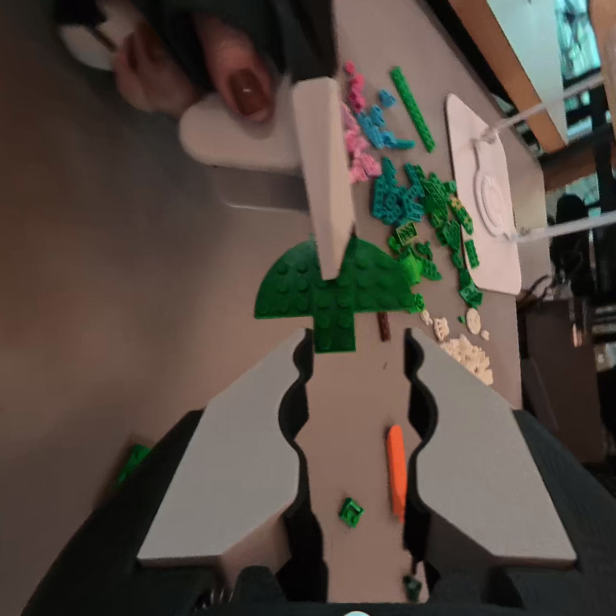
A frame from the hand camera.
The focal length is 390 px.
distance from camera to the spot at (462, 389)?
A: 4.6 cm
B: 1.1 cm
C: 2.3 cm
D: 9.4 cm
D
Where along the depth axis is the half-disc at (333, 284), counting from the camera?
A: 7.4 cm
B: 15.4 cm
B
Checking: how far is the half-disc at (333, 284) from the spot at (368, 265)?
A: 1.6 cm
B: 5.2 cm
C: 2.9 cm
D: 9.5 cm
A
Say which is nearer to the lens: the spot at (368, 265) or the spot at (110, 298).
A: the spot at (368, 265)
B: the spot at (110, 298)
A
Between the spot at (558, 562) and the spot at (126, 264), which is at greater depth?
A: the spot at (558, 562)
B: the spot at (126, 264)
B
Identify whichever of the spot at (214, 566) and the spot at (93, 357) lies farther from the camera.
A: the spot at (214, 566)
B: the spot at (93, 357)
B
